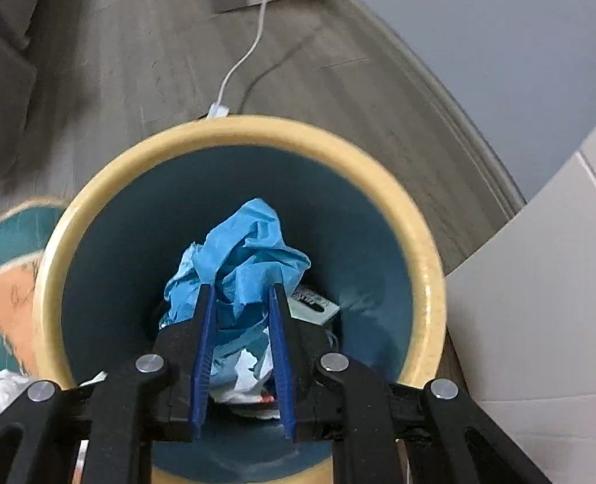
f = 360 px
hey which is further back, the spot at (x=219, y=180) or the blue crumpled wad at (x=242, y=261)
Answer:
the spot at (x=219, y=180)
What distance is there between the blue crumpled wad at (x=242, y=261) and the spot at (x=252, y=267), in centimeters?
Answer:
roughly 0.6 cm
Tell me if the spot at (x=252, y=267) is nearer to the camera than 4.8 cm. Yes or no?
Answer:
no
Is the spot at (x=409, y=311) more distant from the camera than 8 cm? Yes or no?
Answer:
yes
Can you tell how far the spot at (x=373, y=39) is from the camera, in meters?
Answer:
roughly 0.619 m
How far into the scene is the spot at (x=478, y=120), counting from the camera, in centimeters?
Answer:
roughly 46.4 cm
